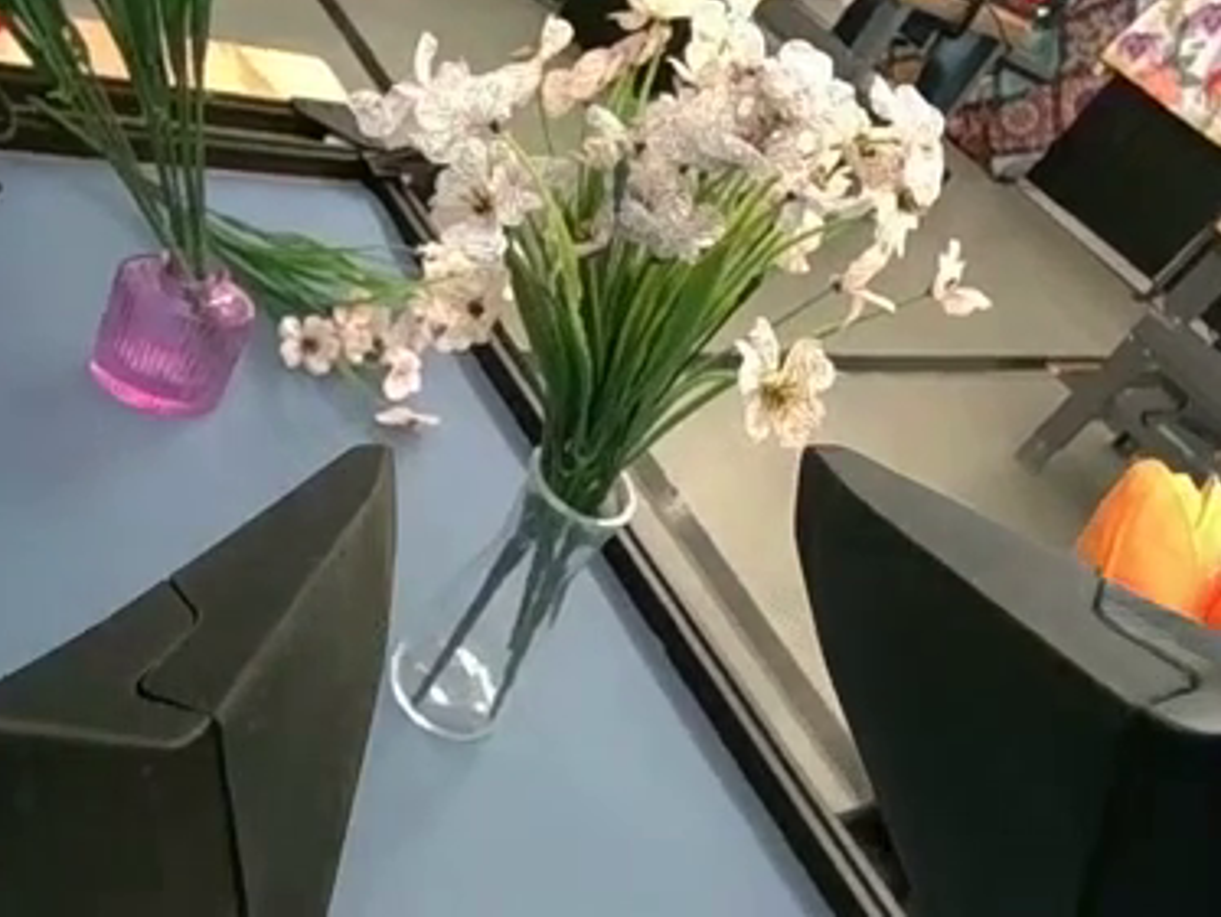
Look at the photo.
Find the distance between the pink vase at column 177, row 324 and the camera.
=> 51.5cm
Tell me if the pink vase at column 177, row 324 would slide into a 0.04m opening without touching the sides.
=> no
